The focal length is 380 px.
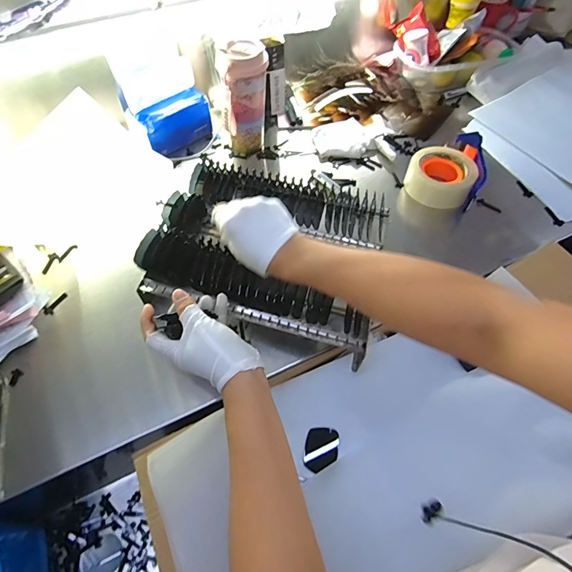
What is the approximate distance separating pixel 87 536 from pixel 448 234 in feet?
2.341

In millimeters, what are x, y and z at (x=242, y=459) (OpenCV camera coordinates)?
(-39, 151, 347)

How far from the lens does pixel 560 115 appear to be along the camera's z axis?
0.899m

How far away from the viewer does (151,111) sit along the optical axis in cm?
66.4

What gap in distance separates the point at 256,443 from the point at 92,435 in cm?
32.6

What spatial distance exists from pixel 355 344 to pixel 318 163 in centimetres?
40.3

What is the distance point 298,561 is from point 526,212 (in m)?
0.636

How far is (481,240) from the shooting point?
2.179 ft

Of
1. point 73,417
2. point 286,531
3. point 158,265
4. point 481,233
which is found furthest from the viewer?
point 481,233

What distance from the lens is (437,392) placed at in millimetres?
533

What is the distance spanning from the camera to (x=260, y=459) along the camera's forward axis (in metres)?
0.348

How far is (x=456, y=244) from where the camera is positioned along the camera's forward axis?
2.218ft

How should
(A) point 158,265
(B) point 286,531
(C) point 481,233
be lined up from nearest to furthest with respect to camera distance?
(B) point 286,531 < (A) point 158,265 < (C) point 481,233

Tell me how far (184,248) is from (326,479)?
342 millimetres

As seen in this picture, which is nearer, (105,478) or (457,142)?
(105,478)

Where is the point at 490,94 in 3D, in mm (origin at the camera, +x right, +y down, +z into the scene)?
(439, -416, 816)

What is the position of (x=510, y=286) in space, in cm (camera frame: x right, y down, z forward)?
(31.3, -0.3, 55.5)

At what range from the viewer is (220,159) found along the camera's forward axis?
740 millimetres

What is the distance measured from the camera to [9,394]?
0.487 meters

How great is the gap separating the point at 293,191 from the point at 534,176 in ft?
1.463

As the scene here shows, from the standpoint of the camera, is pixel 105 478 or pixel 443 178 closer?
pixel 105 478

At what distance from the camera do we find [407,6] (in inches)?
35.75

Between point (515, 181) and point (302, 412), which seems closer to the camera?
point (302, 412)
